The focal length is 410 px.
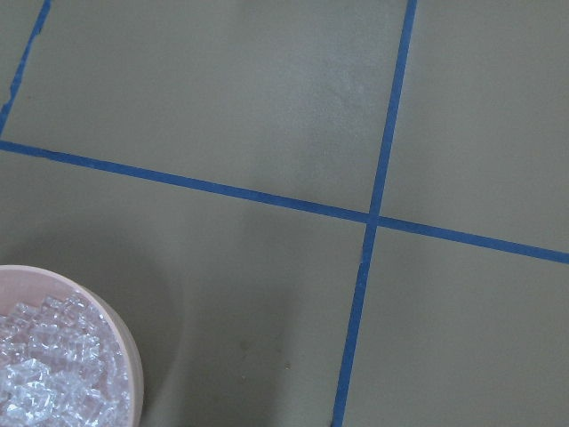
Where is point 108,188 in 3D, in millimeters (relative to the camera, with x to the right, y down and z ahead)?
(-180, -24, 418)

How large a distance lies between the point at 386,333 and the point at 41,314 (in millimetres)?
309

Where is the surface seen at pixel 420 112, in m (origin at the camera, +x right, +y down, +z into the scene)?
(0.139, -0.103, 0.425)

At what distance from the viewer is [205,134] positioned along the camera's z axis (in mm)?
427

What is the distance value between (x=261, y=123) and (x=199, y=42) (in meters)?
0.118

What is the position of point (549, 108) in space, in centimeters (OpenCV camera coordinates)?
(27.3, -10.7, 42.3)

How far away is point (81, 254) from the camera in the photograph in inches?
15.91

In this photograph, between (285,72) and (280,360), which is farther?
(285,72)

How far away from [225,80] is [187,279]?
0.212 metres

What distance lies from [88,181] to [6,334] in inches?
6.20

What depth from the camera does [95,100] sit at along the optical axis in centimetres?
43.8

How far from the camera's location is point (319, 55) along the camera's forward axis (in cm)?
44.2

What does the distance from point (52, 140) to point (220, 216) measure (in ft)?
0.650

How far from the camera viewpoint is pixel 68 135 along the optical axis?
0.431 metres

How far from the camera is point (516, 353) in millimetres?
374

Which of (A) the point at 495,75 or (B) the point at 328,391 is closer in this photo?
(B) the point at 328,391

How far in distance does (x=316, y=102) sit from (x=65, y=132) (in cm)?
26.6

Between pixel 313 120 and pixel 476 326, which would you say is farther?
pixel 313 120

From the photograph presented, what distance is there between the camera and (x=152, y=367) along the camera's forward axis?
380mm

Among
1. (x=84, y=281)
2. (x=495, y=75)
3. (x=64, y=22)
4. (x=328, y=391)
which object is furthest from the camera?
(x=64, y=22)

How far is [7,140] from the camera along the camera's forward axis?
43.3 centimetres

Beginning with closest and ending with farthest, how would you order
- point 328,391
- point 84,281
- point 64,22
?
point 328,391, point 84,281, point 64,22

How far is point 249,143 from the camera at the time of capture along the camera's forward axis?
0.423 metres
